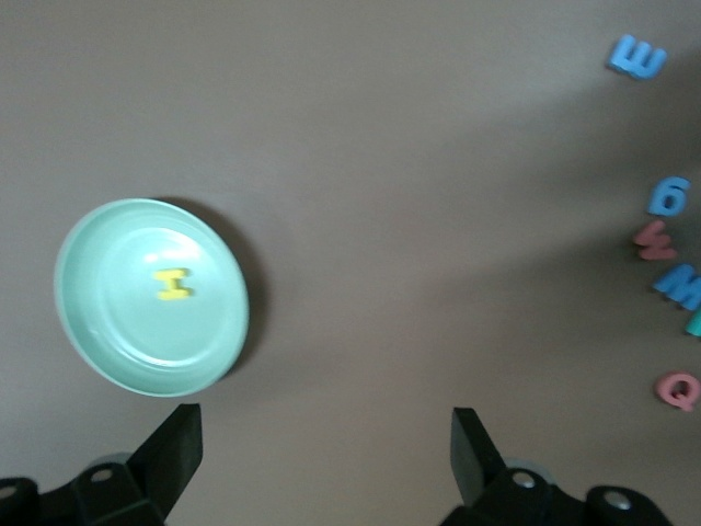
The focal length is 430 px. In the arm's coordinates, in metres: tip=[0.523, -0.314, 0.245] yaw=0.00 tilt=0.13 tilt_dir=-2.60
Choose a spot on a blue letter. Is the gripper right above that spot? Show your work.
Blue letter: pixel (631, 59)
Going straight down, the gripper lands at: (372, 291)
Error right in the image ≈ 0.216 m
Error up in the image ≈ 0.198 m
Image right, in the arm's axes = (cos(yaw), sin(yaw)) = (cos(0.00), sin(0.00)) = (1.000, 0.000)
Image up, in the arm's axes = (-sin(yaw), cos(yaw)) = (0.000, 1.000)
Move = error right · image right + error up · image up = 0.216 · (1.000, 0.000) + 0.198 · (0.000, 1.000) = (0.216, 0.198) m
Goal = tip + move = (0.523, -0.314) + (0.216, 0.198) = (0.739, -0.116) m
Length of the move = √(0.216² + 0.198²) = 0.293 m
Lined up (within 0.02 m)? 0.293 ≥ 0.02, so no
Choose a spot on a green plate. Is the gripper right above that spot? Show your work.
Green plate: pixel (151, 298)
Going straight down, the gripper lands at: (372, 291)
Error right in the image ≈ -0.226 m
Error up in the image ≈ -0.008 m
Image right, in the arm's axes = (cos(yaw), sin(yaw)) = (cos(0.00), sin(0.00)) = (1.000, 0.000)
Image up, in the arm's axes = (-sin(yaw), cos(yaw)) = (0.000, 1.000)
Move = error right · image right + error up · image up = -0.226 · (1.000, 0.000) + (-0.008) · (0.000, 1.000) = (-0.226, -0.008) m
Goal = tip + move = (0.523, -0.314) + (-0.226, -0.008) = (0.297, -0.322) m
Length of the move = √((-0.226)² + (-0.008)²) = 0.226 m
Lined up (within 0.02 m)? 0.226 ≥ 0.02, so no
